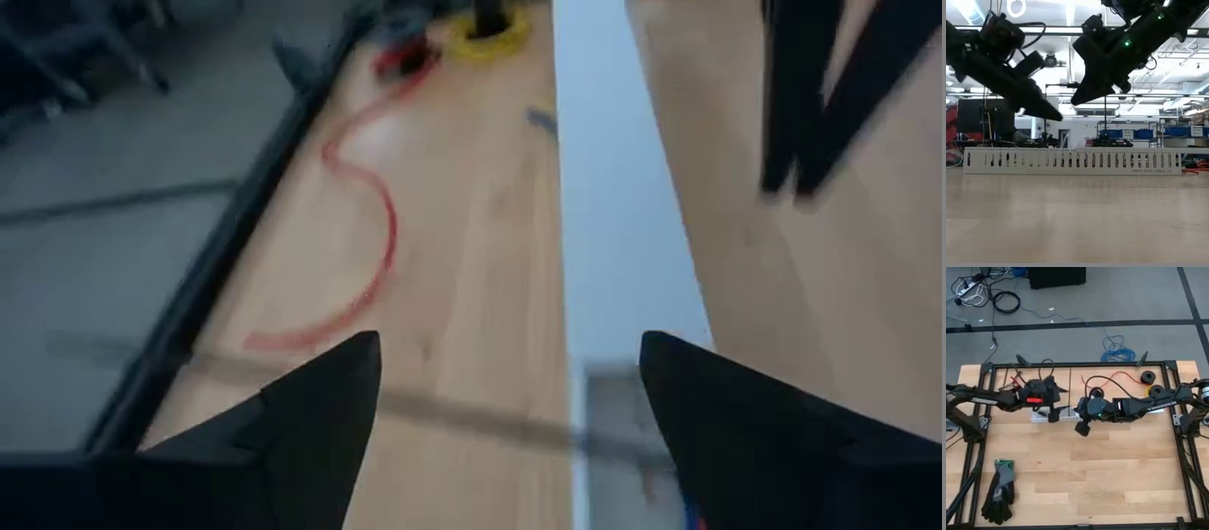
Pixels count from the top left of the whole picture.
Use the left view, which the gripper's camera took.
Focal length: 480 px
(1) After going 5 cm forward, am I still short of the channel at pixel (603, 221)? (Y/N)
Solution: Y.
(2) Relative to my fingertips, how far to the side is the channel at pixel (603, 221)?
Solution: 4.7 cm right.
